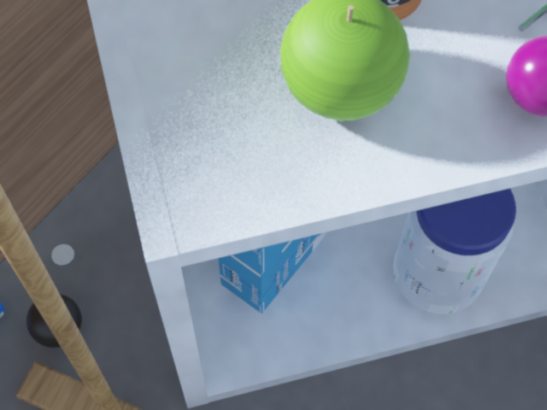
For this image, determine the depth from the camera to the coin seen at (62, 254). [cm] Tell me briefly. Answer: The coin seen at (62, 254) is at a depth of 80.7cm.
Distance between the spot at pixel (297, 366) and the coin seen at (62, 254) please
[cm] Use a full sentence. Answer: The distance from the spot at pixel (297, 366) to the coin seen at (62, 254) is 21.9cm.
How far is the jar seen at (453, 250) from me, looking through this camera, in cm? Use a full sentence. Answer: The camera is separated from the jar seen at (453, 250) by 66.4cm.
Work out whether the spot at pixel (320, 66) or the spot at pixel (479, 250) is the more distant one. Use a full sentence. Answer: Seen from the camera, of the spot at pixel (320, 66) and the spot at pixel (479, 250) the further one is the spot at pixel (479, 250).
